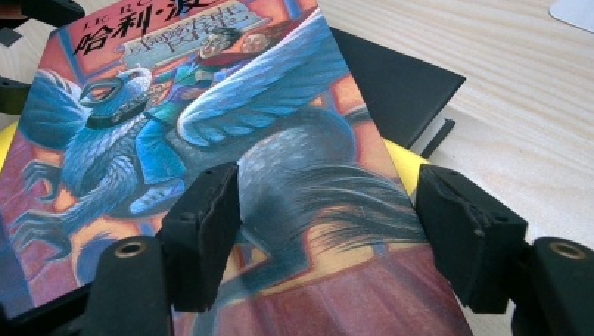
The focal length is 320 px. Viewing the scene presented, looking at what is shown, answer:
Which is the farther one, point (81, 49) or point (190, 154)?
point (81, 49)

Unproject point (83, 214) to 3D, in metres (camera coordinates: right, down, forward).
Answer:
(-0.076, 0.017, 0.114)

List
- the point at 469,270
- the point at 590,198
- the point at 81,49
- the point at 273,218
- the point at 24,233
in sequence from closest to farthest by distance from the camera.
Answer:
the point at 469,270, the point at 273,218, the point at 24,233, the point at 590,198, the point at 81,49

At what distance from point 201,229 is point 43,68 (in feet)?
0.604

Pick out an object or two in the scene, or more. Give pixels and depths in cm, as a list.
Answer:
- cover (210, 99): 13.2 cm

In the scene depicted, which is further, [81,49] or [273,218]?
[81,49]

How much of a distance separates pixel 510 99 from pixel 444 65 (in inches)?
1.77

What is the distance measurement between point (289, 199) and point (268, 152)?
0.019 meters

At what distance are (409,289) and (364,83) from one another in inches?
4.44

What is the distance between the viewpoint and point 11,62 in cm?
33.3

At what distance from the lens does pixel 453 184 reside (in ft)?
0.258

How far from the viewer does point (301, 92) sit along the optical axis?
11.7cm

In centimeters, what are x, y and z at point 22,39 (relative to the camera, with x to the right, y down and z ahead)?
(-30.5, -14.3, 35.5)

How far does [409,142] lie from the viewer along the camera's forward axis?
0.140m

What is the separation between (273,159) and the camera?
10.4 cm

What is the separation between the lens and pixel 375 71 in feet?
0.540

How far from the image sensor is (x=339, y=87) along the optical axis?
4.45 inches

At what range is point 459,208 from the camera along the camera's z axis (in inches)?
2.76
